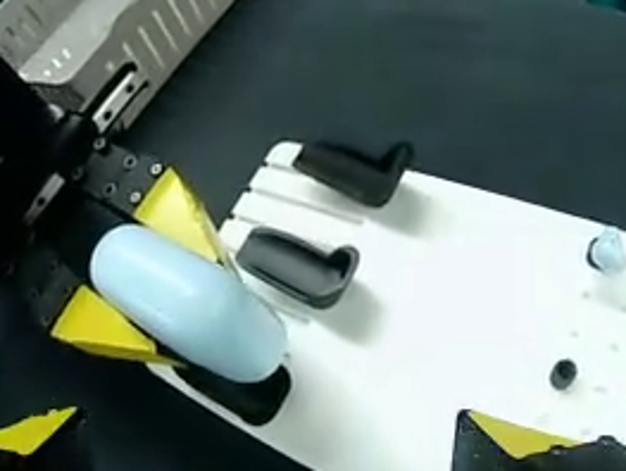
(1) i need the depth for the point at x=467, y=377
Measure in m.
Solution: 0.206 meters from the camera.
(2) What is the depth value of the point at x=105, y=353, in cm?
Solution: About 13.5 centimeters.
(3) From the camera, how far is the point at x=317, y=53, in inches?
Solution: About 14.2 inches.
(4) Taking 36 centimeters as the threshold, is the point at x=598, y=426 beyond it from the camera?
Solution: No
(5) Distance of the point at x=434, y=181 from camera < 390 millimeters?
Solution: Yes
